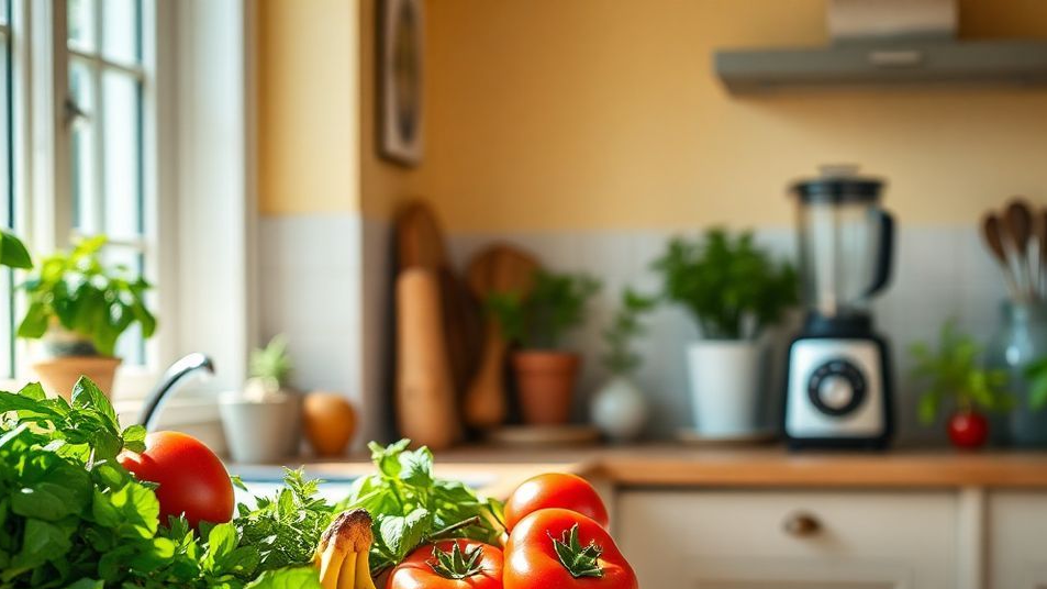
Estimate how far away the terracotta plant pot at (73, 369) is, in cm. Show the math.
Edges: (32, 369), (119, 368)
Physical size ~ 12.4 cm
Apparent size = sqrt((119 - 32)**2 + (369 - 368)**2) = 87 px
Focal length ~ 1390 px
Distance from the camera = focal length * physical size / apparent size = 1390 * 12.4 / 87 = 198.1 cm
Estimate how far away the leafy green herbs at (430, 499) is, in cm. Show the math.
Edges: (373, 541), (499, 509)
Physical size ~ 9.4 cm
Apparent size = sqrt((499 - 373)**2 + (541 - 509)**2) = 130 px
Distance from the camera = focal length * physical size / apparent size = 1390 * 9.4 / 130 = 100.5 cm
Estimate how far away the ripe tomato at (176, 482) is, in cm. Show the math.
Edges: (149, 433), (216, 524)
Physical size ~ 7.0 cm
Apparent size = sqrt((216 - 149)**2 + (524 - 433)**2) = 113 px
Distance from the camera = focal length * physical size / apparent size = 1390 * 7.0 / 113 = 86.1 cm
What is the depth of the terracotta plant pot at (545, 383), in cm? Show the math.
Edges: (544, 349), (544, 425)
Physical size ~ 17.5 cm
Apparent size = 425 - 349 = 76 px
Distance from the camera = focal length * physical size / apparent size = 1390 * 17.5 / 76 = 320.1 cm
